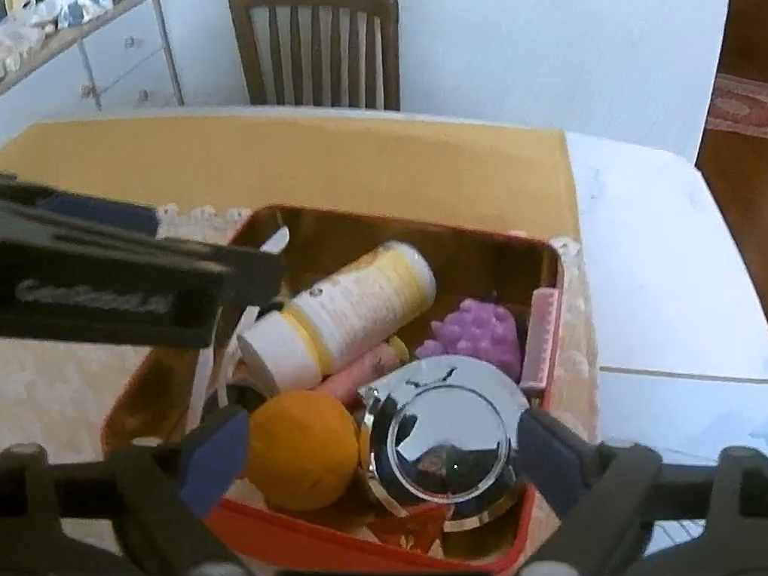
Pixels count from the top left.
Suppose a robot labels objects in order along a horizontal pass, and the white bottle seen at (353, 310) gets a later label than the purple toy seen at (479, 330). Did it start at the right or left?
right

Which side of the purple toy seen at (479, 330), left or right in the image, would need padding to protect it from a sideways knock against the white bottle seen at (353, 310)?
left

